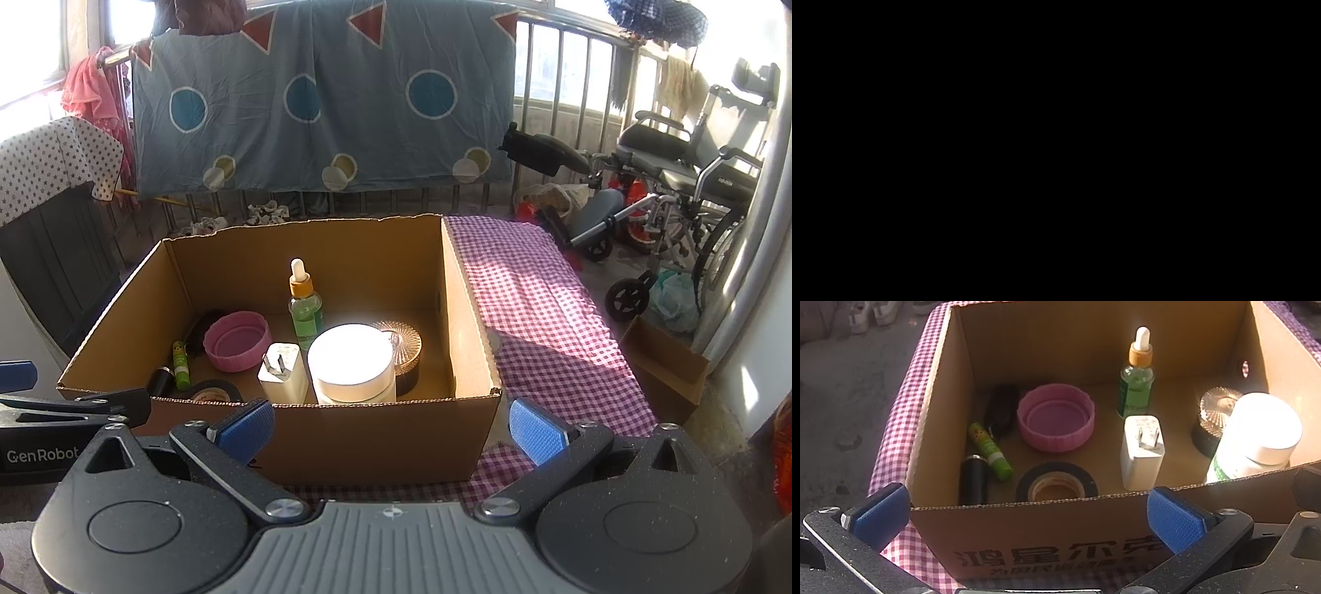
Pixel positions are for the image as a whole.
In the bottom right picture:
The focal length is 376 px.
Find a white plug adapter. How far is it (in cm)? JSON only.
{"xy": [1141, 453], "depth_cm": 26.4}
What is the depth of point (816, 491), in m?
0.858
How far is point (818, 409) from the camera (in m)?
1.091
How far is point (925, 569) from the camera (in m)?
0.253
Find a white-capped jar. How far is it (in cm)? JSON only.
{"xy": [1258, 433], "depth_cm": 19.4}
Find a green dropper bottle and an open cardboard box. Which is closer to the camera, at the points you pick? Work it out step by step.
Green dropper bottle: at (1136, 381), depth: about 31.6 cm
Open cardboard box: at (1053, 550), depth: about 21.3 cm
Compare the depths: 21.3 < 31.6
Answer: open cardboard box
